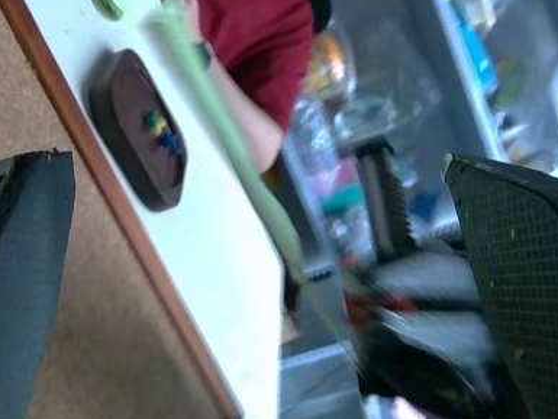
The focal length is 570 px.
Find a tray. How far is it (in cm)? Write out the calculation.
Location: (138, 131)
Endpoints: (100, 59), (176, 203)
Size in pixels = sqrt((176 - 100)**2 + (203 - 59)**2) = 163 px
Actual size ~ 10.2 cm
Depth = focal length * actual size / size in pixels = 570 * 10.2 / 163 = 35.7 cm
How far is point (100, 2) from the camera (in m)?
0.41
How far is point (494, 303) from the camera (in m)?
0.09
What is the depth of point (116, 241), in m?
0.27
